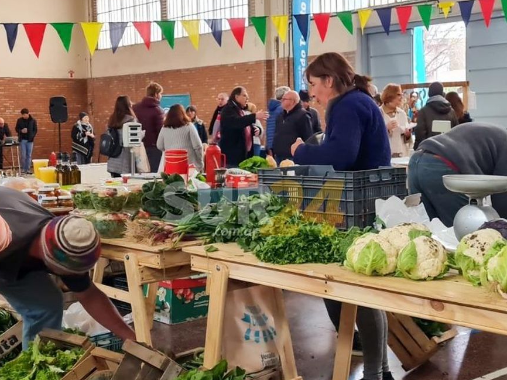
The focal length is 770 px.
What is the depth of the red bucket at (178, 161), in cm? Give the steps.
Opposite edges: (179, 149), (179, 175)
Physical size: about 16.0 cm
Size in the image = 175 - 149 = 26 px
Distance = focal length * physical size / size in the image = 770 * 16.0 / 26 = 473.8 cm
